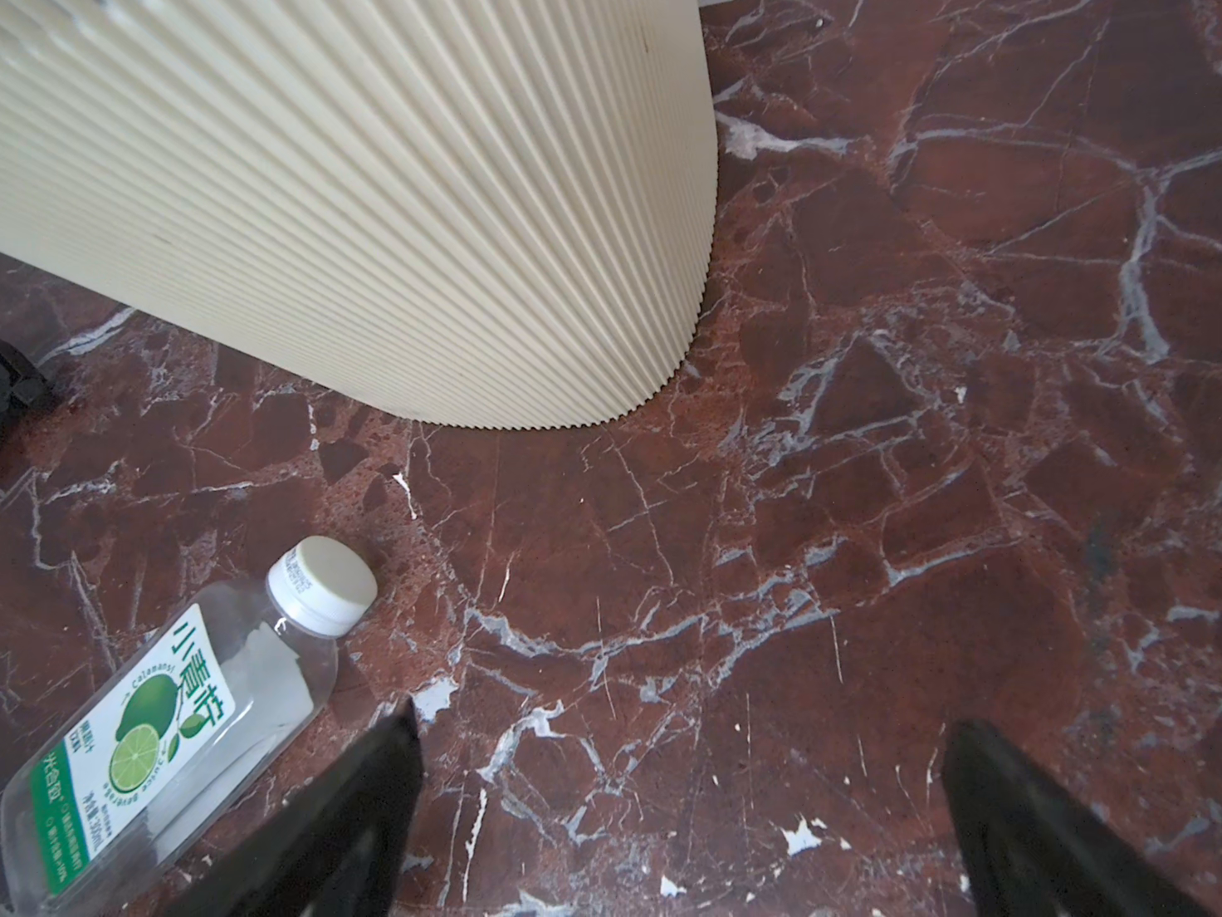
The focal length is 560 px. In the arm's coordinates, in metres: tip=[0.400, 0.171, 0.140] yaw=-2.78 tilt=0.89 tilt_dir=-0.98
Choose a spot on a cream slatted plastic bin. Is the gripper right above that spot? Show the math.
Cream slatted plastic bin: at (360, 143)
Where the gripper would land: (762, 703)
Error right in the image ≈ -0.050 m
Error up in the image ≈ 0.098 m
Image right, in the arm's axes = (cos(yaw), sin(yaw)) = (cos(-2.78), sin(-2.78)) = (-0.935, -0.354)
Image up, in the arm's axes = (-sin(yaw), cos(yaw)) = (0.354, -0.935)
Move = error right × image right + error up × image up = -0.050 × (-0.935, -0.354) + 0.098 × (0.354, -0.935) = (0.081, -0.074) m
New position = tip + move = (0.400, 0.171) + (0.081, -0.074) = (0.481, 0.097) m
Distance to move = √(0.081² + (-0.074)²) = 0.110 m
Lined up (within 0.02 m)? 0.110 ≥ 0.02, so no
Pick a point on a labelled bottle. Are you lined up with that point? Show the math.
Labelled bottle: at (167, 745)
Where the gripper would land: (762, 703)
Error right in the image ≈ -0.230 m
Error up in the image ≈ -0.015 m
Image right, in the arm's axes = (cos(yaw), sin(yaw)) = (cos(-2.78), sin(-2.78)) = (-0.935, -0.354)
Image up, in the arm's axes = (-sin(yaw), cos(yaw)) = (0.354, -0.935)
Move = error right × image right + error up × image up = -0.230 × (-0.935, -0.354) + (-0.015) × (0.354, -0.935) = (0.210, 0.095) m
New position = tip + move = (0.400, 0.171) + (0.210, 0.095) = (0.610, 0.266) m
Distance to move = √(0.210² + 0.095²) = 0.230 m
Lined up (within 0.02 m)? 0.230 ≥ 0.02, so no
